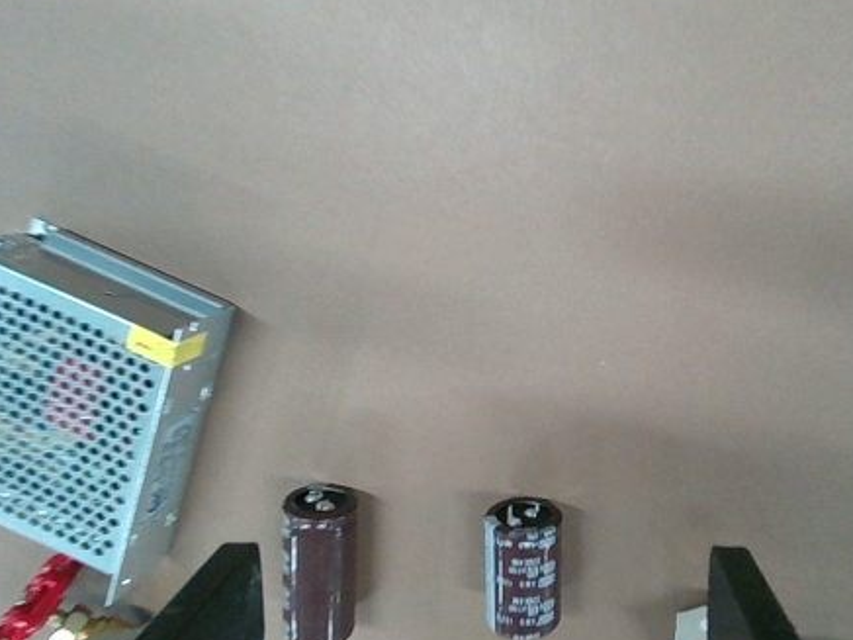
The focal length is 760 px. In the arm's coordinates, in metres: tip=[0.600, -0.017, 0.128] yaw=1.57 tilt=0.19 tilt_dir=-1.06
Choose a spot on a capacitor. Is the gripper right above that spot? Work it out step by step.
Capacitor: pixel (527, 570)
Where the gripper would land: (562, 397)
Offset right in the image ~ -0.011 m
Offset up in the image ~ -0.061 m
Image right, in the arm's axes = (cos(yaw), sin(yaw)) = (cos(1.57), sin(1.57)) = (0.001, 1.000)
Image up, in the arm's axes = (-sin(yaw), cos(yaw)) = (-1.000, 0.001)
Move = offset right * image right + offset up * image up = -0.011 * (0.001, 1.000) + (-0.061) * (-1.000, 0.001) = (0.061, -0.011) m
Target = tip + move = (0.600, -0.017) + (0.061, -0.011) = (0.661, -0.028) m
Length of the move = sqrt(0.061**2 + (-0.011)**2) = 0.062 m
Lined up (within 0.02 m)? 0.062 >= 0.02, so no
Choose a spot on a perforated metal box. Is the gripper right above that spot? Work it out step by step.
Perforated metal box: pixel (59, 398)
Where the gripper would land: (562, 397)
Offset right in the image ~ -0.191 m
Offset up in the image ~ 0.004 m
Image right, in the arm's axes = (cos(yaw), sin(yaw)) = (cos(1.57), sin(1.57)) = (0.001, 1.000)
Image up, in the arm's axes = (-sin(yaw), cos(yaw)) = (-1.000, 0.001)
Move = offset right * image right + offset up * image up = -0.191 * (0.001, 1.000) + 0.004 * (-1.000, 0.001) = (-0.004, -0.191) m
Target = tip + move = (0.600, -0.017) + (-0.004, -0.191) = (0.596, -0.208) m
Length of the move = sqrt((-0.004)**2 + (-0.191)**2) = 0.191 m
Lined up (within 0.02 m)? 0.191 >= 0.02, so no
